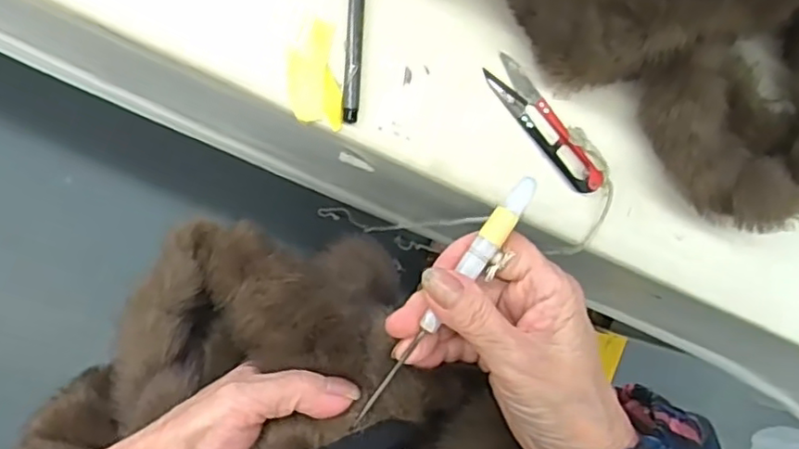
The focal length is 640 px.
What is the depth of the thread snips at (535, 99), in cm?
42.1
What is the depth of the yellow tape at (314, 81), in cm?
40.3
